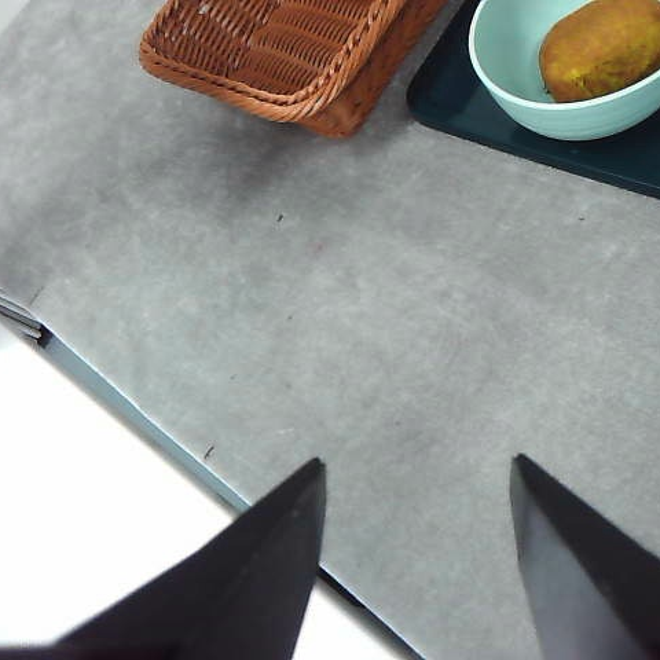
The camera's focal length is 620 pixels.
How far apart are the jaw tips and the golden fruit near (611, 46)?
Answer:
27.0 cm
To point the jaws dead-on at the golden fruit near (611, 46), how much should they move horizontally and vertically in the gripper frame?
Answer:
right: 9.7 cm / up: 9.1 cm
